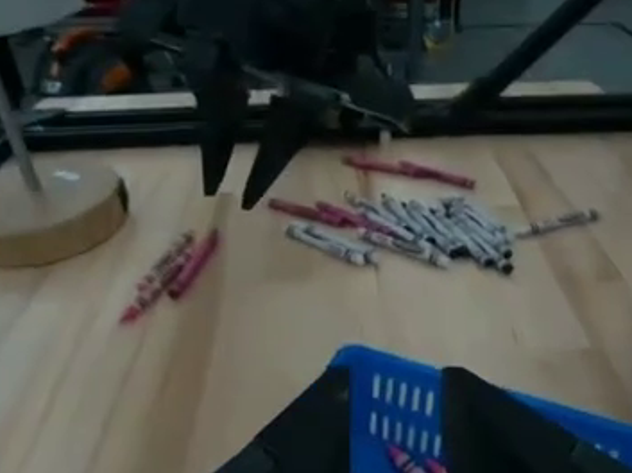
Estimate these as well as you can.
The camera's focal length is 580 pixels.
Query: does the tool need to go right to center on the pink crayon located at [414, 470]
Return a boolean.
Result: True
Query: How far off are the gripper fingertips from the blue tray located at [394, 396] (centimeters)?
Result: I estimate 18.3 cm.
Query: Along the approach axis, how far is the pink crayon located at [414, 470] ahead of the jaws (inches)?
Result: 5.7 in along the approach axis.
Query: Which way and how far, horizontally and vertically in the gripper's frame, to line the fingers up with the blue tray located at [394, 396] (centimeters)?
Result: The in-plane displacement from the gripper axis to the blue tray located at [394, 396] amounts to 1.0 cm right and 9.1 cm down.
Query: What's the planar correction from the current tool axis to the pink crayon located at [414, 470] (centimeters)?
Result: The gripper should go 2.0 cm right and 12.5 cm down.
